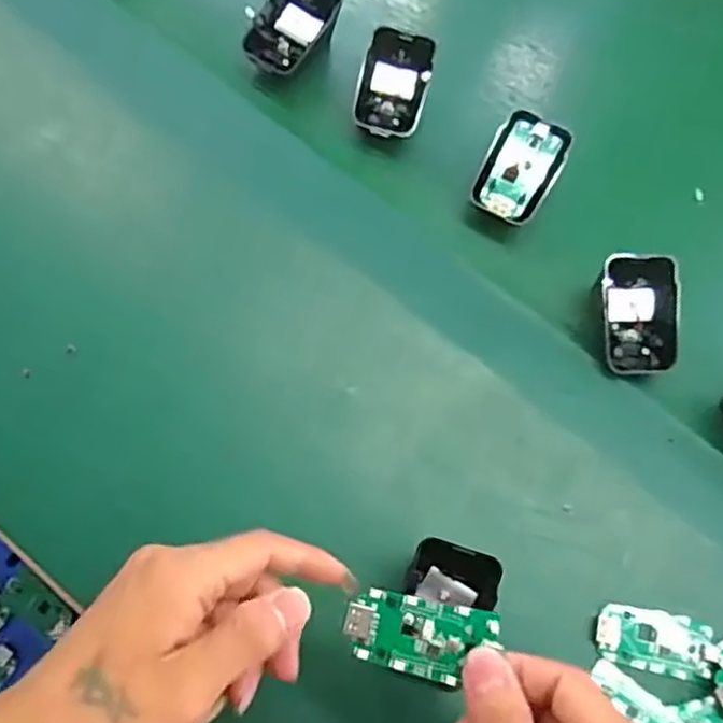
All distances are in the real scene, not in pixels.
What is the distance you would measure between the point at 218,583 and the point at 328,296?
266mm

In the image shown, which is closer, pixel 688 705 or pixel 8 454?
pixel 688 705

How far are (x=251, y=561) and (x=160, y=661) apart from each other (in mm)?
51

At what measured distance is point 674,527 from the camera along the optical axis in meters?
0.42

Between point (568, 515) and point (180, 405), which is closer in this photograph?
point (568, 515)

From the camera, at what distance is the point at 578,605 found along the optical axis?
0.40 meters

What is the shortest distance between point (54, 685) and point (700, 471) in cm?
35.6

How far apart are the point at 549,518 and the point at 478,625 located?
12.5 centimetres

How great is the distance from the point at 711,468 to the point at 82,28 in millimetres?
499

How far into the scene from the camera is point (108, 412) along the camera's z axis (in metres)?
0.48

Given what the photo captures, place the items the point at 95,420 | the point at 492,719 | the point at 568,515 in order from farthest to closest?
1. the point at 95,420
2. the point at 568,515
3. the point at 492,719

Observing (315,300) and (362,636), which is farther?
(315,300)

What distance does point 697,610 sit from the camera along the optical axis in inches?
15.90

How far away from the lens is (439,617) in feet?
1.00

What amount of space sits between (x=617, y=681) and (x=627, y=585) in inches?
1.97

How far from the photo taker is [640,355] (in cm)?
45.4

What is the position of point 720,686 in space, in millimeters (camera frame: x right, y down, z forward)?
(182, 166, 377)

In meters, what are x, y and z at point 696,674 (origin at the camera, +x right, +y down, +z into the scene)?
(0.174, 0.163, 0.385)

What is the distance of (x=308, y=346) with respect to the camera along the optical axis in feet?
1.66

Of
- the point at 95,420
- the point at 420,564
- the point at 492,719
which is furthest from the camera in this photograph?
the point at 95,420

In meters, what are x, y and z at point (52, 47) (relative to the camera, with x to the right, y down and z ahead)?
(-0.210, -0.212, 0.495)

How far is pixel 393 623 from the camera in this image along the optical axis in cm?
30.6

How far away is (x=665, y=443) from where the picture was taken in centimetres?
43.1
